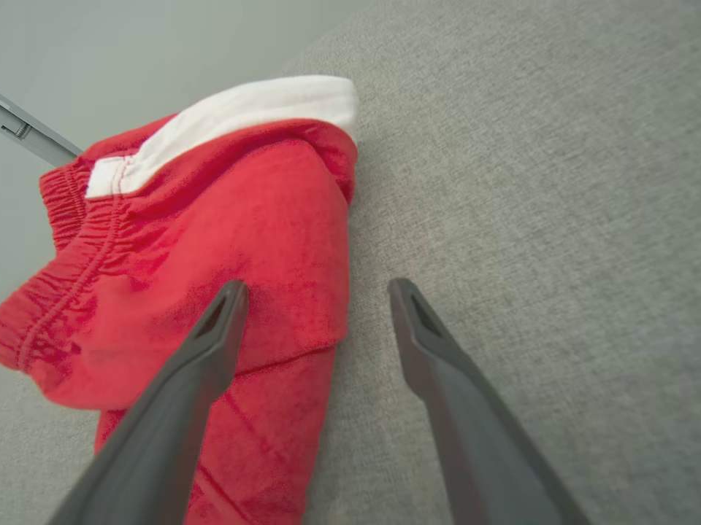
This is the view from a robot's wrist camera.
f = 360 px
Input: Give the depth of the red cloth at (217, 219) relative to the camera.
Output: about 11.5cm
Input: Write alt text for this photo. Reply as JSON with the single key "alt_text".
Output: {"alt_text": "A red garment with a white stripe lying on a grey surface, seen between two dark gripper fingers."}
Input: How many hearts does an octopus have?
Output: An octopus has three hearts.
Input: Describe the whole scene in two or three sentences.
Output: A red garment with a white stripe and a gathered, elastic-looking edge lies loosely folded on a textured grey surface. Two dark gripper fingers reach in from the bottom of the view, and a smooth, pale grey surface is visible at the upper left.
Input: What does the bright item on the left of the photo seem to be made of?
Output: soft fabric
